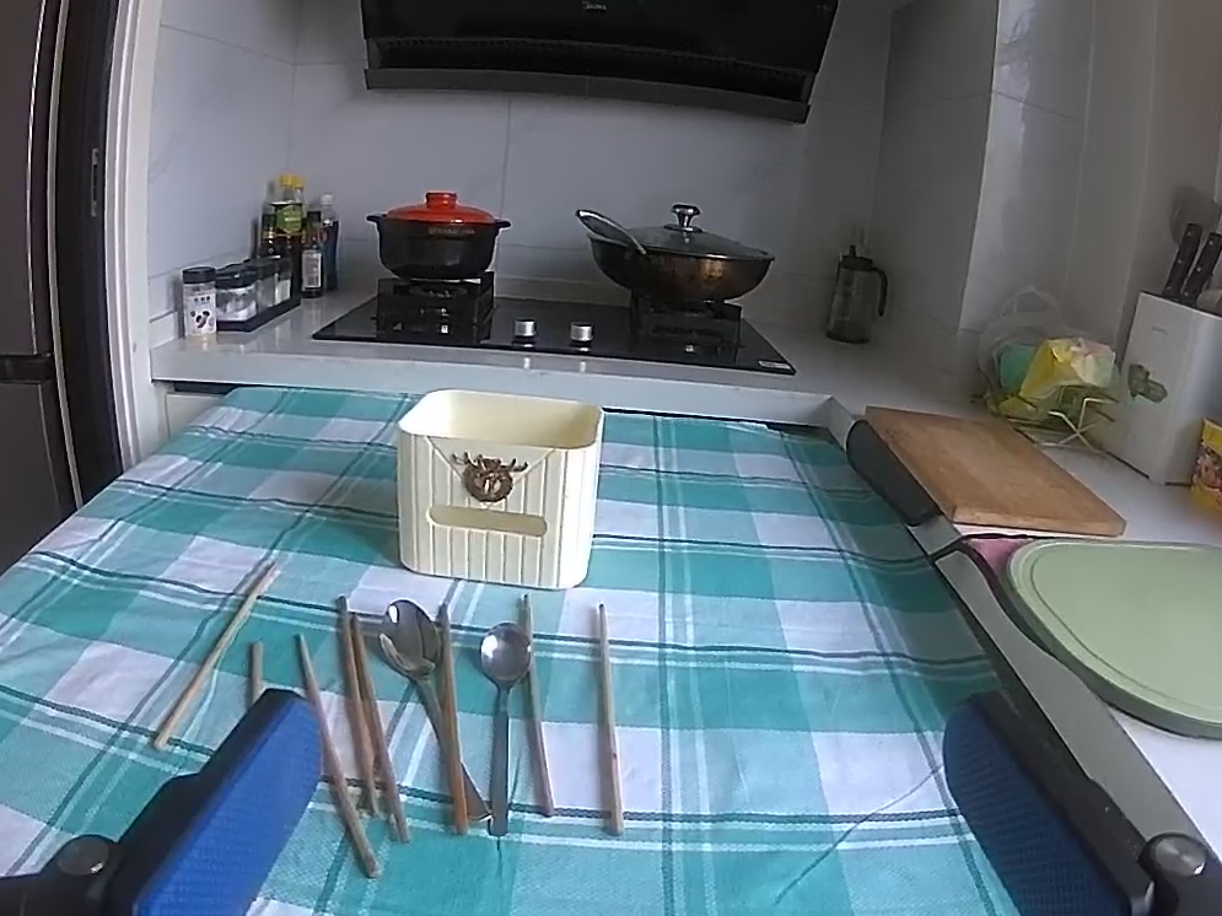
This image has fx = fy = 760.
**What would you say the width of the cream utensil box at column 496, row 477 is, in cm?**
16.3 cm.

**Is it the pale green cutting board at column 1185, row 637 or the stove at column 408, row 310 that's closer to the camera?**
The pale green cutting board.

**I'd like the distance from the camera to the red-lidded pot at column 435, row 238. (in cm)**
120.0 cm.

